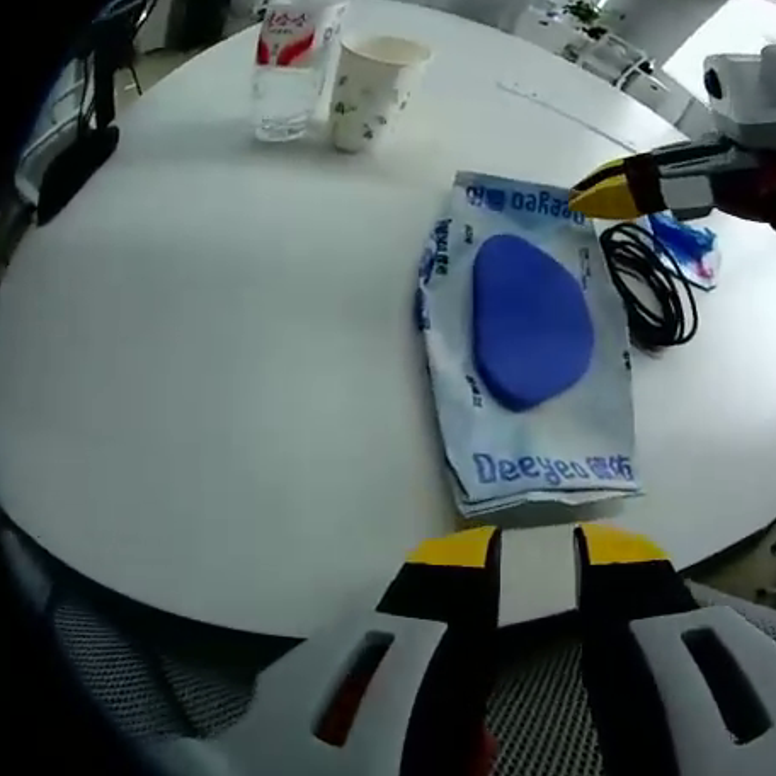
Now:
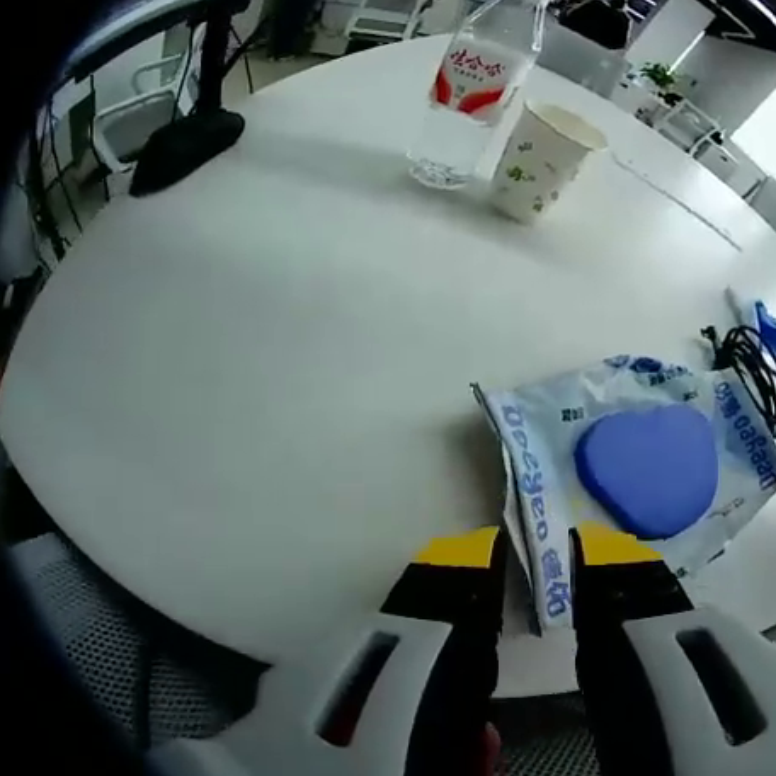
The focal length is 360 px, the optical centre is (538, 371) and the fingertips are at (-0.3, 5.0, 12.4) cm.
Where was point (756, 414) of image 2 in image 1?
[646, 320]
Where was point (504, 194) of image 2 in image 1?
[337, 130]
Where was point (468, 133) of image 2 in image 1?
[297, 83]
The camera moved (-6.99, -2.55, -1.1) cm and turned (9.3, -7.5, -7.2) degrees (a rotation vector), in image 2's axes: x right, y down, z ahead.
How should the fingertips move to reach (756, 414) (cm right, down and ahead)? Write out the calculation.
In image 1: (646, 320)
Lens distortion: too large to triangulate
Estimated depth ≈ 21.3 cm
Right of the camera ≈ 14.9 cm
Down from the camera ≈ 2.9 cm
From the fingertips = (right, down, depth) - fingertips = (14.9, 2.9, 21.3) - (-0.3, 5.0, 12.4) = (15.2, -2.1, 8.9) cm
Between the fingers? no
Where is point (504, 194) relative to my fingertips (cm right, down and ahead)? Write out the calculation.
In image 1: (337, 130)
Lens distortion: too large to triangulate
Estimated depth ≈ 23.0 cm
Right of the camera ≈ -2.4 cm
Down from the camera ≈ -12.4 cm
From the fingertips = (right, down, depth) - fingertips = (-2.4, -12.4, 23.0) - (-0.3, 5.0, 12.4) = (-2.1, -17.4, 10.6) cm
Between the fingers? no
